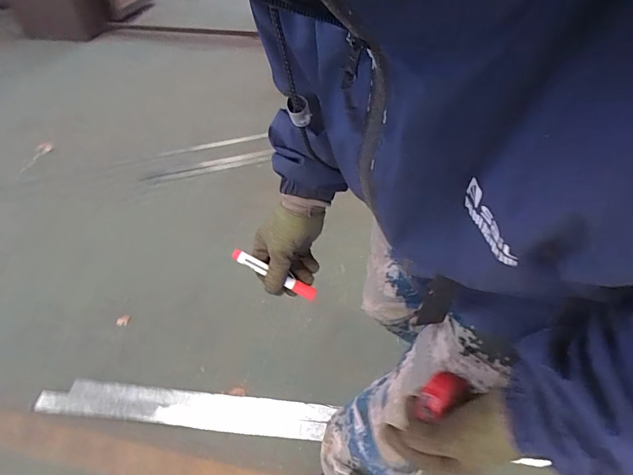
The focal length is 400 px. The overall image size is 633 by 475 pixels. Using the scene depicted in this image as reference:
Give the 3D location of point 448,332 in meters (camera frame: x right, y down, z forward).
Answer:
(0.171, 0.122, 0.513)

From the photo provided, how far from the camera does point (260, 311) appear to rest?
1.28 metres

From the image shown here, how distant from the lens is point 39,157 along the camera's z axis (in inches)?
74.35

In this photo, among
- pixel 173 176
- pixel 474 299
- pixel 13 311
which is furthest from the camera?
pixel 173 176

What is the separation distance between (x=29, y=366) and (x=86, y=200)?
0.82 m

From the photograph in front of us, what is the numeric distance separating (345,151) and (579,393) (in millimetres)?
271

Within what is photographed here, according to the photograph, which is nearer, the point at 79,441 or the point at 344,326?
the point at 79,441

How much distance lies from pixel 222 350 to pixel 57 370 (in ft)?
1.54

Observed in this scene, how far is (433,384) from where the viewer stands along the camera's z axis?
449mm

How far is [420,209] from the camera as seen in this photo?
1.002 feet

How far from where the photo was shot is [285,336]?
1.23m

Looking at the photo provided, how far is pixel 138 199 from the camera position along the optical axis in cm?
176.9

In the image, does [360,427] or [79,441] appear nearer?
[360,427]

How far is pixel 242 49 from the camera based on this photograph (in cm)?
265.2

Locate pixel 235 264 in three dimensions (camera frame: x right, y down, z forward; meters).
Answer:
(-0.295, 0.097, 1.439)

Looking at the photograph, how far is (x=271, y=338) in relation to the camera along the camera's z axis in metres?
1.22

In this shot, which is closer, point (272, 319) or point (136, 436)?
point (136, 436)

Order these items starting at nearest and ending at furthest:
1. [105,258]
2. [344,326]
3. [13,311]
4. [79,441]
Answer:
[79,441]
[344,326]
[13,311]
[105,258]

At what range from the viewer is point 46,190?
5.760 feet

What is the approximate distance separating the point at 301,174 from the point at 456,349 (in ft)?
0.96

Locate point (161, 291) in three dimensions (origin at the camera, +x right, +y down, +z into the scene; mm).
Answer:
(-526, 183, 1344)

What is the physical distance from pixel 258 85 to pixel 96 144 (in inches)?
42.39

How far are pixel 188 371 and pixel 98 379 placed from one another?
24.7cm
